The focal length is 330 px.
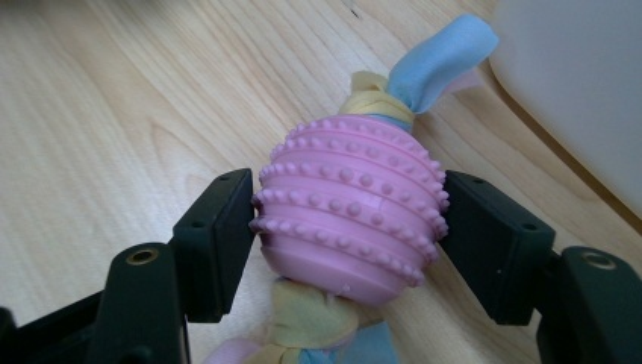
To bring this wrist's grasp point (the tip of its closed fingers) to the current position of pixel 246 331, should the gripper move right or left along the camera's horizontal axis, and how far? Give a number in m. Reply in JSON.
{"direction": "left", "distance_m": 0.037}

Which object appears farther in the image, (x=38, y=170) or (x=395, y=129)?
(x=38, y=170)

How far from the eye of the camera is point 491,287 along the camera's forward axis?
0.074m

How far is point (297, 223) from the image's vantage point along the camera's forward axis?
0.077 m

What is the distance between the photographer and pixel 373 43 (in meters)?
0.154

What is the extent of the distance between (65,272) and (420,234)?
5.58 inches

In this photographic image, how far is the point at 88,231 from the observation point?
0.138 metres

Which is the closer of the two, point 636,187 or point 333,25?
point 636,187

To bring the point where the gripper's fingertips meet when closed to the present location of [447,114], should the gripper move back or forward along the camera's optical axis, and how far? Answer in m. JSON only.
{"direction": "forward", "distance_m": 0.031}

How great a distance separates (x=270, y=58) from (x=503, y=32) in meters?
0.098

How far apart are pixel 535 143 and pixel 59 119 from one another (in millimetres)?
214

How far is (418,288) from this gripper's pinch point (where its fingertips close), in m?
0.046

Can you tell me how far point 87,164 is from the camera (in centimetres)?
14.6

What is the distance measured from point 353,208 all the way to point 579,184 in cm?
11.3

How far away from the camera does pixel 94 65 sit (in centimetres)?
16.0

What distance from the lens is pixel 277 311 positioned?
8.4 centimetres

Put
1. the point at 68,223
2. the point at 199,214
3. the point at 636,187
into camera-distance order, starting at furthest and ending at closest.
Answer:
the point at 68,223
the point at 636,187
the point at 199,214

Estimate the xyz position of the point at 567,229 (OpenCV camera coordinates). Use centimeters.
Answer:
(9.6, 1.9, 12.8)

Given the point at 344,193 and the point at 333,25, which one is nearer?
the point at 344,193

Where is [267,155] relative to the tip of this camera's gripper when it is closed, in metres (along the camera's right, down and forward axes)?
(-0.032, -0.018, 0.030)

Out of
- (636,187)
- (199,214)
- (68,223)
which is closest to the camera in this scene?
(199,214)

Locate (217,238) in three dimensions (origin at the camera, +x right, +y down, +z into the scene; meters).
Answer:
(-0.022, 0.012, 0.069)

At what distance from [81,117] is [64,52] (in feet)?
0.130

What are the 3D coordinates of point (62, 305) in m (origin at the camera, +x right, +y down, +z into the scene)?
(-0.103, 0.050, 0.131)

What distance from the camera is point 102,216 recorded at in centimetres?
13.9

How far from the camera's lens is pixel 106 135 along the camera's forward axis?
14.9 centimetres

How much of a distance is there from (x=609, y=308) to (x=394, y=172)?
1.79 inches
